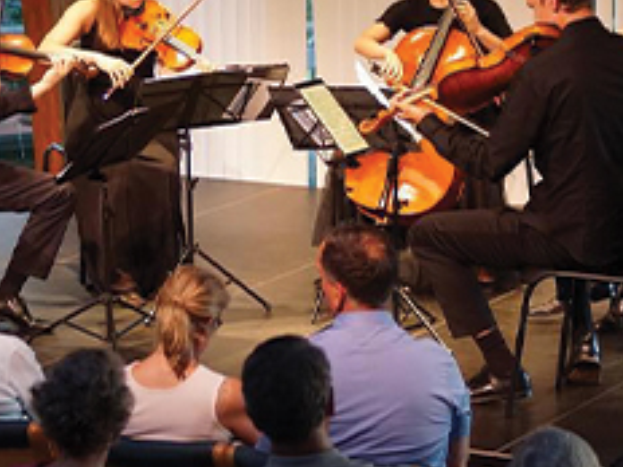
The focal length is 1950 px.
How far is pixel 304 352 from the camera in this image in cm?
364

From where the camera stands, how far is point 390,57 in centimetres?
703

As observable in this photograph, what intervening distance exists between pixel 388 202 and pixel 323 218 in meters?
0.65

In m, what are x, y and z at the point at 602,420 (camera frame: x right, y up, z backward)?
(0.88, -0.56, -5.95)

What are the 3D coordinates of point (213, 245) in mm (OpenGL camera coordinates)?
(-438, -54, -8698)

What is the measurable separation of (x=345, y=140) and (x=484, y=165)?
55 cm

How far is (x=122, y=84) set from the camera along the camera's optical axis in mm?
7160

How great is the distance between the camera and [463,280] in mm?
6202

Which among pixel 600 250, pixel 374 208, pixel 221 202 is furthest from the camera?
pixel 221 202

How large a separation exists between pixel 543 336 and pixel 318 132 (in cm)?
119

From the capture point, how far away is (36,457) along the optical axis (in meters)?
4.25

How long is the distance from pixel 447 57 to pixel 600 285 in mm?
1045

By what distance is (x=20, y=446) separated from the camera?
14.1ft

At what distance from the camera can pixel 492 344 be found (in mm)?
6174

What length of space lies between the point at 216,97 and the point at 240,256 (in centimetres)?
183

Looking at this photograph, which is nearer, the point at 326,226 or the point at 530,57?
the point at 530,57

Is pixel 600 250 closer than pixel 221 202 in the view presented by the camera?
Yes

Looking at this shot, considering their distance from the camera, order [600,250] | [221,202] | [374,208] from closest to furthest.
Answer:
1. [600,250]
2. [374,208]
3. [221,202]

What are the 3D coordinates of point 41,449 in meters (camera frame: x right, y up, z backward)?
(-0.58, -0.46, -4.17)

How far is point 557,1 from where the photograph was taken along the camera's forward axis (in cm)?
613

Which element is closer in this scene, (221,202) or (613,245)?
(613,245)

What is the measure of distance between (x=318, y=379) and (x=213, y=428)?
34.3 inches

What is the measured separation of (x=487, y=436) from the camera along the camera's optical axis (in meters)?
5.83
